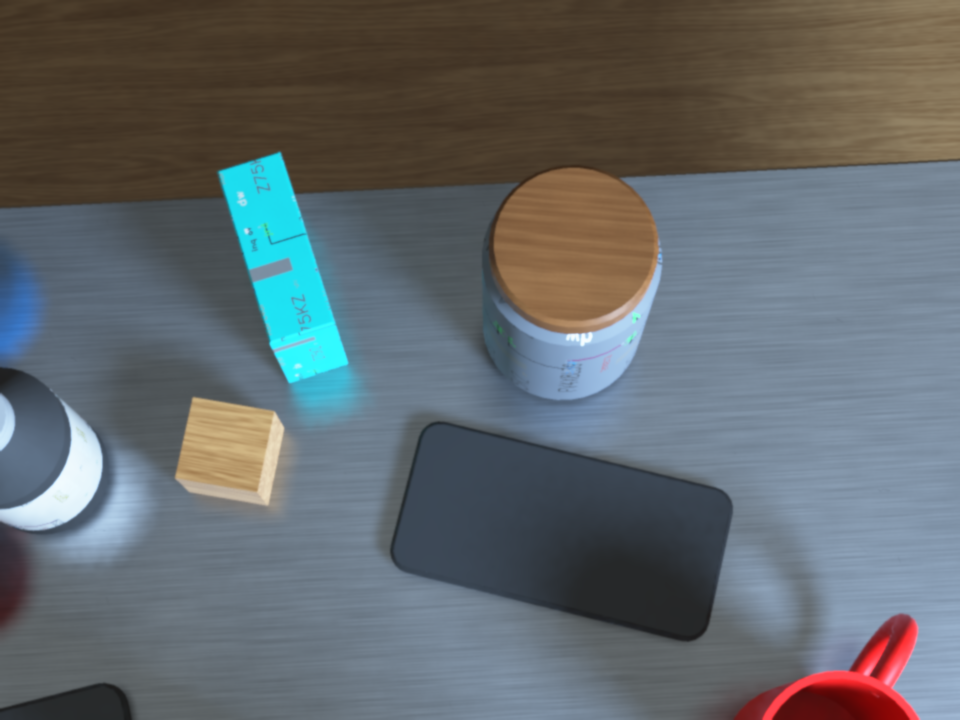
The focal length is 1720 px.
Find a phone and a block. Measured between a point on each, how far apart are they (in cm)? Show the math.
Phone: at (562, 531), depth ≈ 77.7 cm
Block: at (230, 451), depth ≈ 75.8 cm
Difference in the image plane ≈ 15.1 cm
Depth difference = 77.7 - 75.8 = 1.9 cm
Distance = sqrt(difference in the image plane^2 + depth difference^2) = sqrt(15.1^2 + 1.9^2) = 15.2 cm
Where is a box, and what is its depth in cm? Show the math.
Location: (282, 267)
Edges: (250, 278), (313, 258)
Size in the image = sqrt((313 - 250)^2 + (278 - 258)^2) = 66 px
Physical size ≈ 2.8 cm
Distance = focal length * physical size / size in the image = 1720 * 2.8 / 66 = 73.0 cm
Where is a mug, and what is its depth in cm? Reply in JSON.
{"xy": [847, 687], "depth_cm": 70.4}
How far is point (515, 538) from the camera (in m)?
0.776
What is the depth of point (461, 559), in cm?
77.4
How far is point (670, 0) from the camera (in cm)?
153.6
